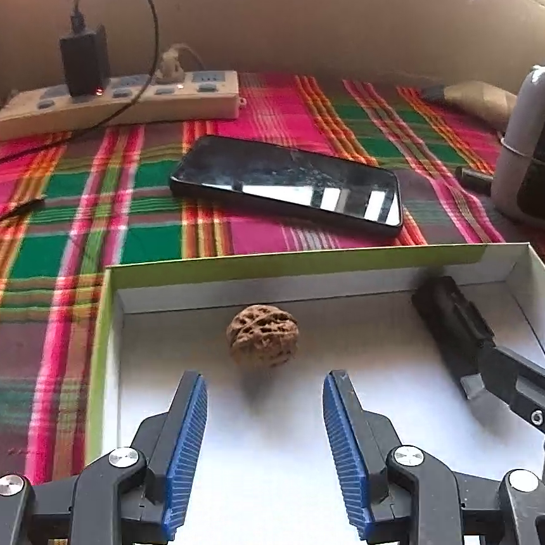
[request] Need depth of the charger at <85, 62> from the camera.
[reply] 12 in
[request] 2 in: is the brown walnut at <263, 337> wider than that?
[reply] Nope
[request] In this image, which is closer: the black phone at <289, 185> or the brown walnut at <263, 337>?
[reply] The brown walnut
